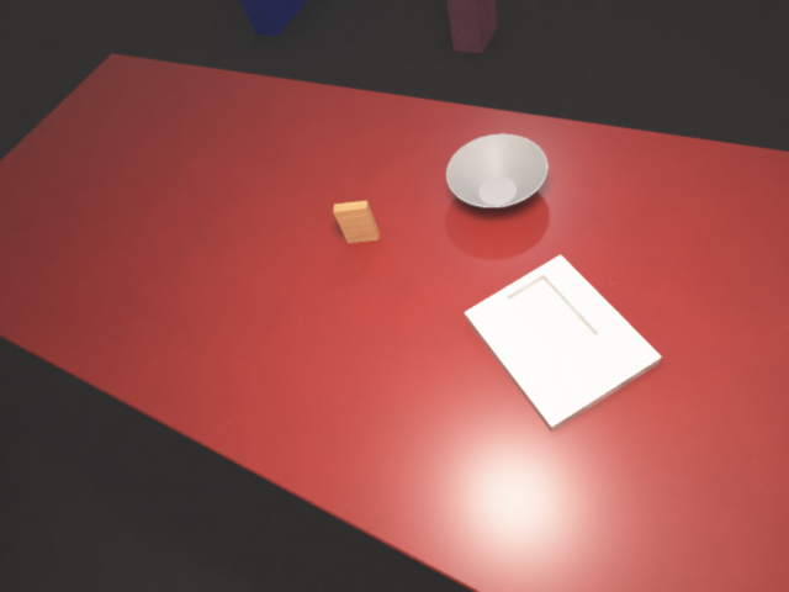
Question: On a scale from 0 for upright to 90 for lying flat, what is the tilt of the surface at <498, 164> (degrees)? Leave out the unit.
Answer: 44

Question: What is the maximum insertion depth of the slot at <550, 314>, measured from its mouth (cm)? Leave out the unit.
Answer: 1.1

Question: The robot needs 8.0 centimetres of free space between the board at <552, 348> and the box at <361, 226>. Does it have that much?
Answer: Yes

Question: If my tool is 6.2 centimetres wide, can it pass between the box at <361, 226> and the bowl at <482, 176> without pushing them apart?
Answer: Yes

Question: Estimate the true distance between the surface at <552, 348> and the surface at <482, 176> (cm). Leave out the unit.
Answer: 25.2

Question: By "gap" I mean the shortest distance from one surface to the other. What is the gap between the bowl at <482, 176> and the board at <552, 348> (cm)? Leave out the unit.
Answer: 7.6

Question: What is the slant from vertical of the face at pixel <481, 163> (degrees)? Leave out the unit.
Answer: 43

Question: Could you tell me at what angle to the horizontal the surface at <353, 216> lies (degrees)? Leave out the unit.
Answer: 89

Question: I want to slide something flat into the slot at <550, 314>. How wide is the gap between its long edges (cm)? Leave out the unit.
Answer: 4.9

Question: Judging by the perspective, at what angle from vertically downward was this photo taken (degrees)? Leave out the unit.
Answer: 34

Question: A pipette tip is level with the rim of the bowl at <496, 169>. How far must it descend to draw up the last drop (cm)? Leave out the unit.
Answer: 3.9

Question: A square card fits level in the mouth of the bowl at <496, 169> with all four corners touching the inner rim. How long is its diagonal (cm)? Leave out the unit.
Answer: 11.6

